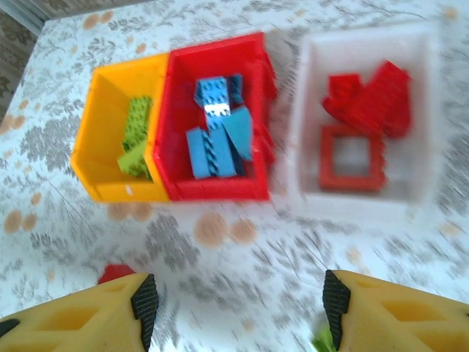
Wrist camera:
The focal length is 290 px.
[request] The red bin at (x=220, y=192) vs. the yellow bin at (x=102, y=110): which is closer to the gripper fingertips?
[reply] red bin
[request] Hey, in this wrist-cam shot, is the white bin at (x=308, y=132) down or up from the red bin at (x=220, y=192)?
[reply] up
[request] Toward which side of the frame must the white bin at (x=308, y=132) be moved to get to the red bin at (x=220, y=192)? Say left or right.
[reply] left
